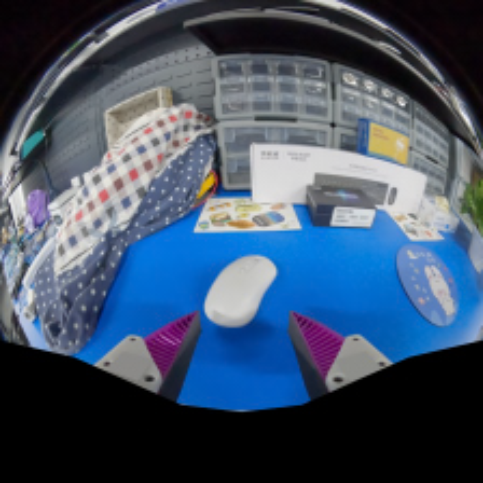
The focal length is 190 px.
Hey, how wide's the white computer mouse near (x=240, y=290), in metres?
0.062
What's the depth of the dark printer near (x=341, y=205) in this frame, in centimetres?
32.2
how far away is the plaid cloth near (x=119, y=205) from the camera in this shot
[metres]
0.296
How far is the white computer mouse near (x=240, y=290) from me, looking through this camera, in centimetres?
21.7
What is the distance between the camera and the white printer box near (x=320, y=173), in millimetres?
375
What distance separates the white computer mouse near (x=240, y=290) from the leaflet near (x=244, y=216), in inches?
8.3
